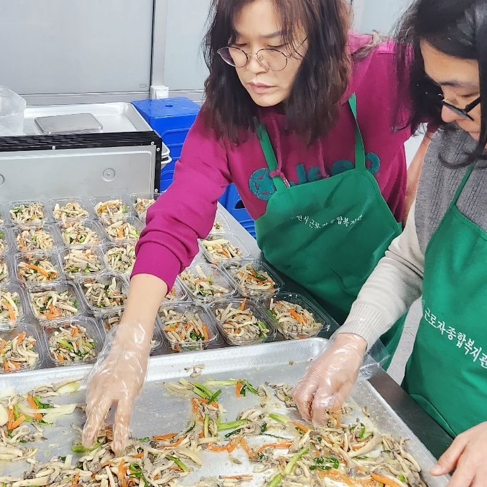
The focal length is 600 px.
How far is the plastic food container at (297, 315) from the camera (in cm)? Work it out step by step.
Edge pixels: (256, 301), (338, 326)
Actual span ≈ 26.6 cm
Apparent span = √((338 - 256)² + (326 - 301)²) = 86 px
Depth = focal length · actual span / apparent span = 600 · 26.6 / 86 = 185.6 cm
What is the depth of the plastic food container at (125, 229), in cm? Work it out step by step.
Edge pixels: (104, 228), (143, 226)
Actual span ≈ 15.5 cm
Apparent span = √((143 - 104)² + (228 - 226)²) = 39 px
Depth = focal length · actual span / apparent span = 600 · 15.5 / 39 = 238.5 cm
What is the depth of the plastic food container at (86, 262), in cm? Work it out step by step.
Edge pixels: (61, 264), (103, 257)
Actual span ≈ 14.8 cm
Apparent span = √((103 - 61)² + (264 - 257)²) = 43 px
Depth = focal length · actual span / apparent span = 600 · 14.8 / 43 = 206.5 cm
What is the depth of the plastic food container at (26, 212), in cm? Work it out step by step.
Edge pixels: (9, 217), (50, 215)
Actual span ≈ 16.6 cm
Apparent span = √((50 - 9)² + (217 - 215)²) = 41 px
Depth = focal length · actual span / apparent span = 600 · 16.6 / 41 = 242.9 cm
